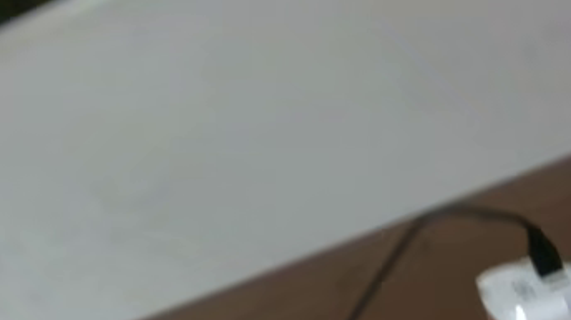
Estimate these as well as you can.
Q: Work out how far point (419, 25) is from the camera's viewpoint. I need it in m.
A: 0.577 m
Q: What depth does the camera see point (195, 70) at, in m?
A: 0.582 m
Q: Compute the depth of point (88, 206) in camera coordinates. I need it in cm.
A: 61.3 cm
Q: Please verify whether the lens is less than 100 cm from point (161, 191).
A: yep
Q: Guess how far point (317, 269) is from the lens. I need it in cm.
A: 59.2 cm
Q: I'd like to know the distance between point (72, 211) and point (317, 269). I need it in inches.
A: 11.4 in
